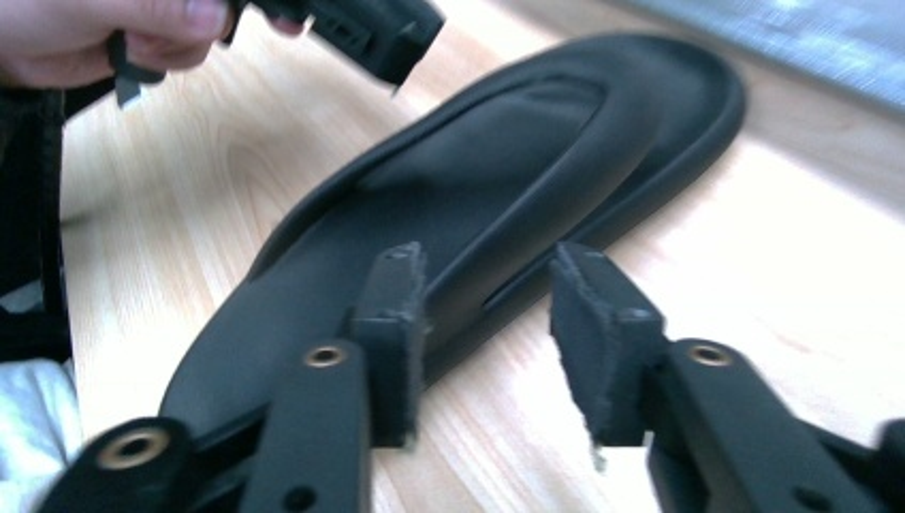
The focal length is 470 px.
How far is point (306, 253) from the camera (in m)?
0.198
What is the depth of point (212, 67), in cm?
36.9
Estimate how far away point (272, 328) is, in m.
0.183
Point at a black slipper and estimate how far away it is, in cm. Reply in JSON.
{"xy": [630, 97], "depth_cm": 15.5}
